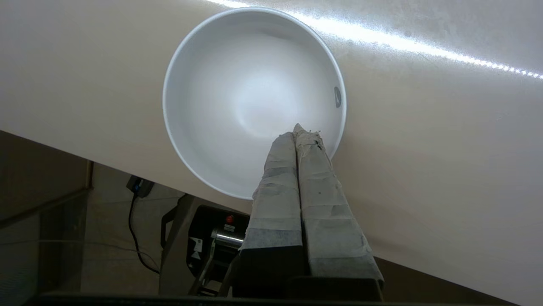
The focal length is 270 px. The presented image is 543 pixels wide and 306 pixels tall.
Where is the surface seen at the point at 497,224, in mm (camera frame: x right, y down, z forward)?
(177, 55, 215)

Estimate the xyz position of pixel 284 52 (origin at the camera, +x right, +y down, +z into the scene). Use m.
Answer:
(0.008, -0.074, 0.198)

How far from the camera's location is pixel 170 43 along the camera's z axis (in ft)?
0.738

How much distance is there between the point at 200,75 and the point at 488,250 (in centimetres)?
26.3

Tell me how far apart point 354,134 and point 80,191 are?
1.600 meters

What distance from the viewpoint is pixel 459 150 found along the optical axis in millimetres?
207

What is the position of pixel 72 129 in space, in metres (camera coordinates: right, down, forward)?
(-0.192, -0.024, 0.259)

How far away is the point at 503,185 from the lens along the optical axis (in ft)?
0.681

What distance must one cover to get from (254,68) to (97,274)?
1.984 meters

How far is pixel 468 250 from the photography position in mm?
223

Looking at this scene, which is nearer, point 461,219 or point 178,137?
point 178,137

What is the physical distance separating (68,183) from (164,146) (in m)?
1.399

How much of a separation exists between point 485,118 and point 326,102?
0.122m

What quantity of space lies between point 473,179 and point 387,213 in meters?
0.069

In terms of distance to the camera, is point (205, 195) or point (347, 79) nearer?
point (347, 79)

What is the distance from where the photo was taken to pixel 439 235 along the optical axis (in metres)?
0.224

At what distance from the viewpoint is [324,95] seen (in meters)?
0.183

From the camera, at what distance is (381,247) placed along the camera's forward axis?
236mm

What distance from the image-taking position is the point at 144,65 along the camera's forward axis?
233mm

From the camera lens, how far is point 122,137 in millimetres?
252
